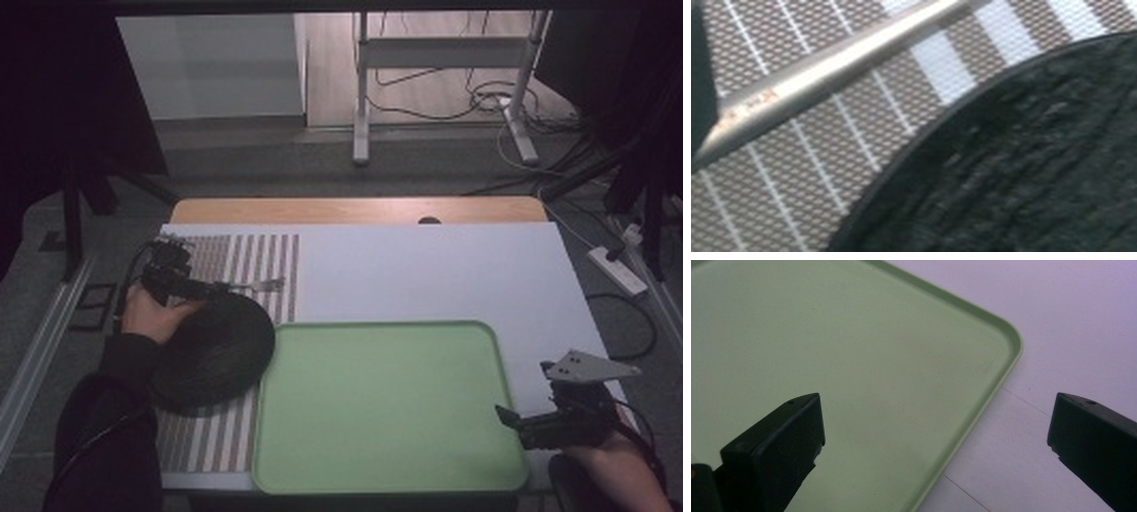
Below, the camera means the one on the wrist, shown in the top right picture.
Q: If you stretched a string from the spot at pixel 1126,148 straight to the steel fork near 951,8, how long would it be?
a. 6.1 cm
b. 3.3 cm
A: a.
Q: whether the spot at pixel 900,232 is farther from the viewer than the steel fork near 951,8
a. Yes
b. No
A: b.
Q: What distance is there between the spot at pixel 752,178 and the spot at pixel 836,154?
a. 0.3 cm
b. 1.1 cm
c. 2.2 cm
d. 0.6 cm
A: c.
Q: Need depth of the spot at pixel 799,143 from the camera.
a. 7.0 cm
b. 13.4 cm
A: b.
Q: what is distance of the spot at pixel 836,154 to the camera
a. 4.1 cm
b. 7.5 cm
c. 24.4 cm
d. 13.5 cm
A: d.
